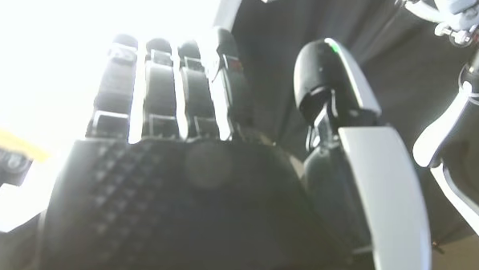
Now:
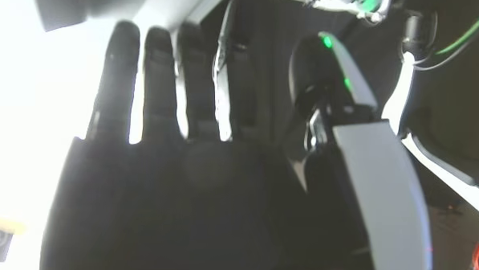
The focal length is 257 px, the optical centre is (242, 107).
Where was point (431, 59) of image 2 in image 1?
out of view
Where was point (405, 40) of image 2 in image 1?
[470, 69]
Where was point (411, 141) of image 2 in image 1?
[440, 171]
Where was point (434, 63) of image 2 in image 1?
out of view
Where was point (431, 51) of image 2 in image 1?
out of view
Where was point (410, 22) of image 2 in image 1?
out of view
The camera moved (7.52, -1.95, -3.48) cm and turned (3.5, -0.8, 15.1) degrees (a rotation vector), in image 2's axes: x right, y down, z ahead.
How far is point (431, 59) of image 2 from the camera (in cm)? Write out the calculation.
Same point in image 1: out of view, so can't triangulate
Depth ≈ 46.9 cm
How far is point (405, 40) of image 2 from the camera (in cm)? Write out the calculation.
Same point in image 1: (470, 69)
Lens distortion: too large to triangulate
Depth ≈ 46.4 cm
